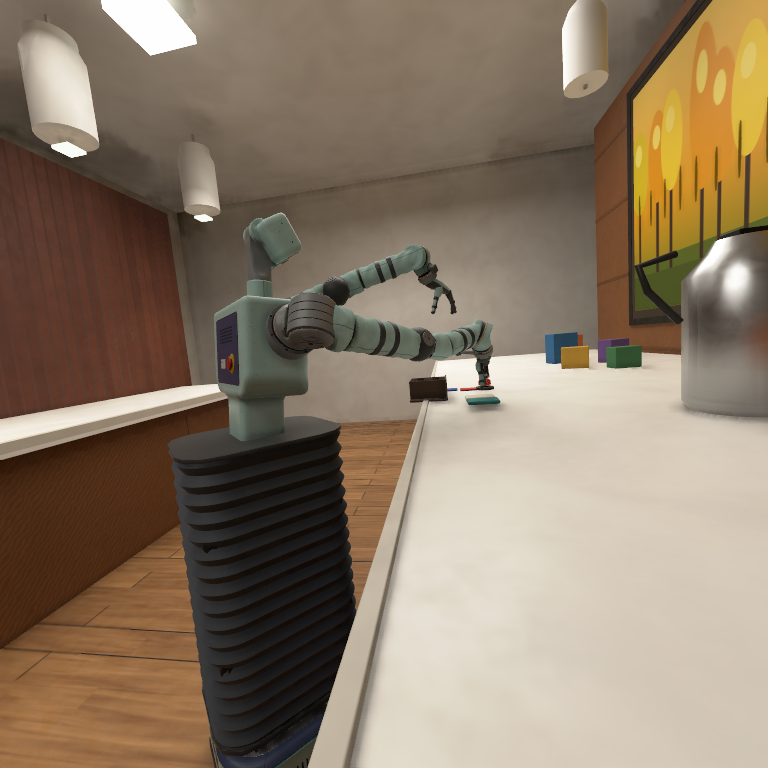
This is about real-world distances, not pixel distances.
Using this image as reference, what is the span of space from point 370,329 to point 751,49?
242.7 cm

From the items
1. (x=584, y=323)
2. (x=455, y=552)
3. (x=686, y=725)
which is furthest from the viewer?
(x=584, y=323)

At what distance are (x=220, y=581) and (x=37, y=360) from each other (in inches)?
115.43

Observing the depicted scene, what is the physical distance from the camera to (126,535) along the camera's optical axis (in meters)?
2.147

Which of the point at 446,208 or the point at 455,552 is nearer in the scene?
the point at 455,552

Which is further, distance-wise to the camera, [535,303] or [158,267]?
[535,303]

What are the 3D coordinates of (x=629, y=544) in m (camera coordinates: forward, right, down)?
(0.372, 0.254, 0.166)

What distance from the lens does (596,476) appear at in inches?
21.54

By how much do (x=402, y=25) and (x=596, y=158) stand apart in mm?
2063

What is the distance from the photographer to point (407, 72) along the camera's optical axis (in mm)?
3093

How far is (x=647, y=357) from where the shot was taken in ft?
7.604

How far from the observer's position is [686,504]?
0.442m

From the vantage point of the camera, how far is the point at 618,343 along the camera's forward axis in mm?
2166

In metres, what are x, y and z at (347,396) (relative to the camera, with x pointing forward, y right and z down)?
(5.504, -0.559, 0.192)

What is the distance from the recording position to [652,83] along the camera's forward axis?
7.975 ft

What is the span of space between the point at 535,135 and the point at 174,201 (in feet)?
16.141

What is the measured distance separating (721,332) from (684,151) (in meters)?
2.165

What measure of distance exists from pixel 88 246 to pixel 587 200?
18.193 feet

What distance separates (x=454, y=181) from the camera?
4892mm

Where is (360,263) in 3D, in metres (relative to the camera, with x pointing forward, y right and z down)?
(5.228, -0.342, -1.754)

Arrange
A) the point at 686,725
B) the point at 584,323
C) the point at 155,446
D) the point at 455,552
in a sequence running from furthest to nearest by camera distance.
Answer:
the point at 584,323, the point at 155,446, the point at 455,552, the point at 686,725

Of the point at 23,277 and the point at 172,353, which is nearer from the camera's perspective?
the point at 23,277

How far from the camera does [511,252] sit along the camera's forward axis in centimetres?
488.5
